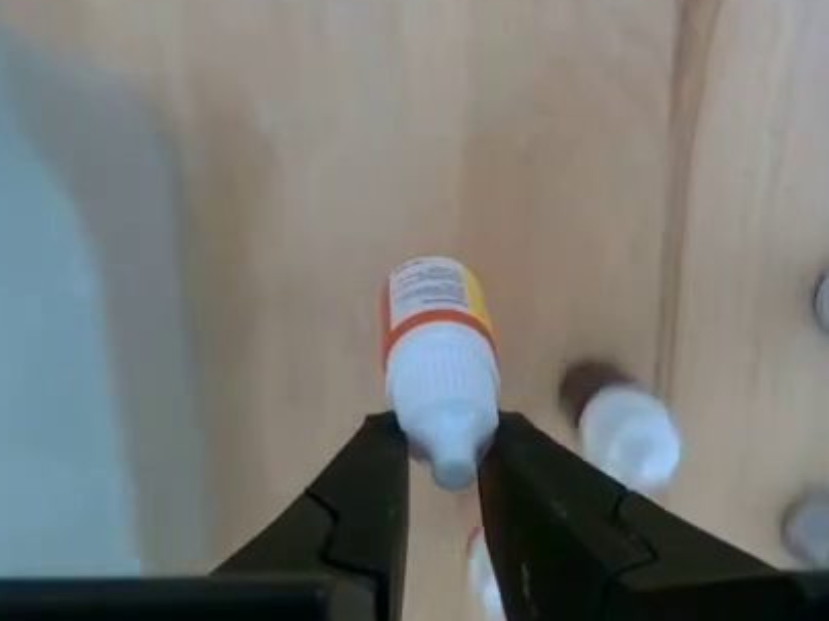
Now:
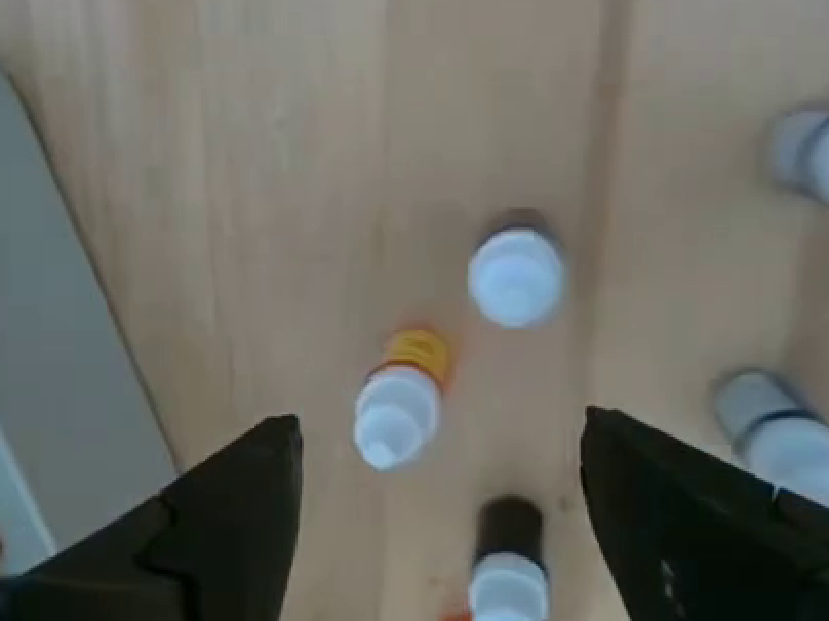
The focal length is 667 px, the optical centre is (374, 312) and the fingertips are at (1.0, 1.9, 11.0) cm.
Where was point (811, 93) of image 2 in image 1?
out of view
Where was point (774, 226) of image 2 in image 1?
[825, 366]
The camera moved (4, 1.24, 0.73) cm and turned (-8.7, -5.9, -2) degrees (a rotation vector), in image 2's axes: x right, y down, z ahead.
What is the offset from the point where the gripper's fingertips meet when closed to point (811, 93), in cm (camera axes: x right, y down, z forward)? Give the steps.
Match in image 1: out of view, so can't triangulate
Depth ≈ 13.4 cm
Right of the camera ≈ 8.9 cm
Down from the camera ≈ -4.5 cm
From the fingertips = (right, down, depth) − fingertips = (8.9, -4.5, 13.4) − (1.0, 1.9, 11.0) = (7.9, -6.4, 2.4) cm
If I closed now, would that point be between the fingertips? no
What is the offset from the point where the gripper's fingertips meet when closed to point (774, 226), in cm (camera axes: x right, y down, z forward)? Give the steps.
Match in image 1: (825, 366)
Lens distortion: small
With the camera's turn undone = (825, 366) rotated by (8.7, 5.9, 2) degrees = (931, 283)
Disparity in x = 931 − 774 = 157 px
Pixels from centre = 931 − 374 = 557 px
Depth = (focal length × move right − pixels from centre × move ahead) ÷ disparity = (667 × 4 − 557 × 0.73) ÷ 157 = (2668 − 406.61) ÷ 157 = 2261.39 ÷ 157 = 14.4 cm
Right of the camera = (x − centre x) × depth ÷ focal length = (774 − 374) × 14.4 ÷ 667 = 8.6 cm
Down from the camera = (y − centre y) × depth ÷ focal length = (226 − 312) × 14.4 ÷ 667 = -1.9 cm
From the fingertips = (right, down, depth) − fingertips = (8.6, -1.9, 14.4) − (1.0, 1.9, 11.0) = (7.6, -3.8, 3.4) cm
If I closed now, would that point be between the fingertips? no
